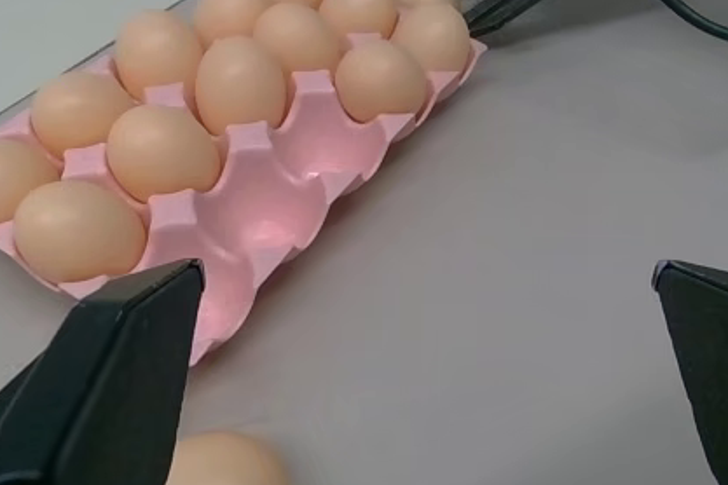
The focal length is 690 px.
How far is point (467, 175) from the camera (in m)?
0.31
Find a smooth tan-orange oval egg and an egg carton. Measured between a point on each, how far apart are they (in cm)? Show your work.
Smooth tan-orange oval egg: at (79, 232), depth ≈ 23.4 cm
Egg carton: at (285, 175), depth ≈ 27.0 cm
Offset in the image plane ≈ 7.1 cm
Depth offset = 27.0 − 23.4 = 3.6 cm
Straight-line distance = √(offset in the image plane² + depth offset²) = √(7.1² + 3.6²) = 8.0 cm
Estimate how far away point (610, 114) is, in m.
0.34
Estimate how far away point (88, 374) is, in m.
0.07
